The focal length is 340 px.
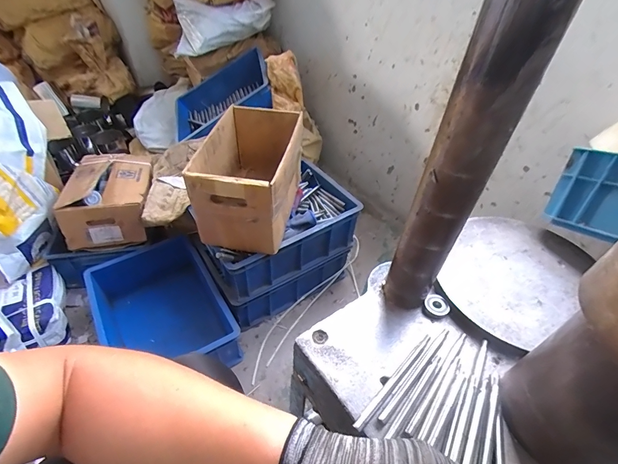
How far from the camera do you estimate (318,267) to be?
0.964 m

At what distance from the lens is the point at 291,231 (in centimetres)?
86.3

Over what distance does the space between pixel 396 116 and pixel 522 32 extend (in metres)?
0.908

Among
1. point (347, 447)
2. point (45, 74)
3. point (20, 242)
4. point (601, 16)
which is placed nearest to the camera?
point (347, 447)

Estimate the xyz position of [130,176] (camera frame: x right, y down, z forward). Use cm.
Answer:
(-55.3, -17.0, 102.9)

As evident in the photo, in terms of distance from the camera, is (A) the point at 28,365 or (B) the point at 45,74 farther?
(B) the point at 45,74

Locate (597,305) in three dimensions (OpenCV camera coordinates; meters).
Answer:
(0.234, 0.060, 0.289)

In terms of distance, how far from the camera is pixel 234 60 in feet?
4.201

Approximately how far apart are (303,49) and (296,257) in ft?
2.944

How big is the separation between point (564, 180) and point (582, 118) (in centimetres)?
29.8

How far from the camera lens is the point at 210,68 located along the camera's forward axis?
4.308 feet

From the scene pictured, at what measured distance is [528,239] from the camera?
0.605 metres

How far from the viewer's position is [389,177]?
1257mm

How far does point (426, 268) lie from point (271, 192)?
1.072 feet

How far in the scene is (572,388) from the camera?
0.318 meters

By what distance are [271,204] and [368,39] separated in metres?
0.737

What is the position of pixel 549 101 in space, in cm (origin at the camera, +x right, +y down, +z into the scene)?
(54.1, -29.4, 81.9)

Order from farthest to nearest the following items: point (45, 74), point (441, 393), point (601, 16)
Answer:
point (45, 74), point (601, 16), point (441, 393)

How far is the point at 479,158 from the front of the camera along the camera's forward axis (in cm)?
33.9

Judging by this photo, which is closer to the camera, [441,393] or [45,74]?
[441,393]

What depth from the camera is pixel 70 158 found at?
1.326 meters

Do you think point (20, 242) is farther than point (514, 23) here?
Yes

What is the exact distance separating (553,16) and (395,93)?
0.893 metres
